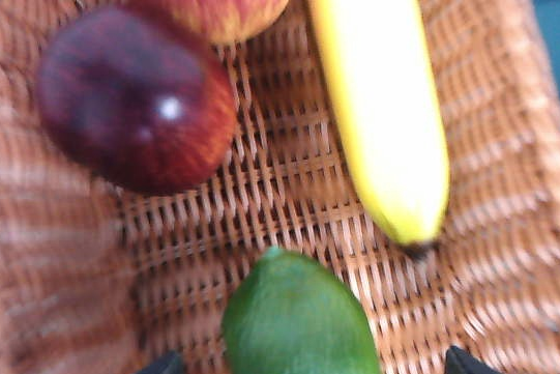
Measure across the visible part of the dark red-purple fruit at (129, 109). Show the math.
Real span ~ 5.8 cm
Endpoints: (90, 169), (185, 27)
Span in pixels = sqrt((185 - 90)**2 + (169 - 27)**2) = 171 px
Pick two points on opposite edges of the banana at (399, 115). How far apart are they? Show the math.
Real span ~ 4.1 cm
Endpoints: (337, 128), (439, 108)
Span in pixels = sqrt((439 - 337)**2 + (128 - 108)**2) = 104 px
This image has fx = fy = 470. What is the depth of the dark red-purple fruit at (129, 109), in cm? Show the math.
Depth = focal length * real span / span in pixels = 470 * 5.8 / 171 = 15.9 cm
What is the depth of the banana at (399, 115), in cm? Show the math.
Depth = focal length * real span / span in pixels = 470 * 4.1 / 104 = 18.5 cm
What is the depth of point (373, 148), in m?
0.18
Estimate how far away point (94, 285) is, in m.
0.18
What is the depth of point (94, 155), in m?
0.16
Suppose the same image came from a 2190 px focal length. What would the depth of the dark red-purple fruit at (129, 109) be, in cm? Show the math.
Depth = focal length * real span / span in pixels = 2190 * 5.8 / 171 = 74.3 cm
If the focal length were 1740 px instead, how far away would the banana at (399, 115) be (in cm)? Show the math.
Depth = focal length * real span / span in pixels = 1740 * 4.1 / 104 = 68.6 cm
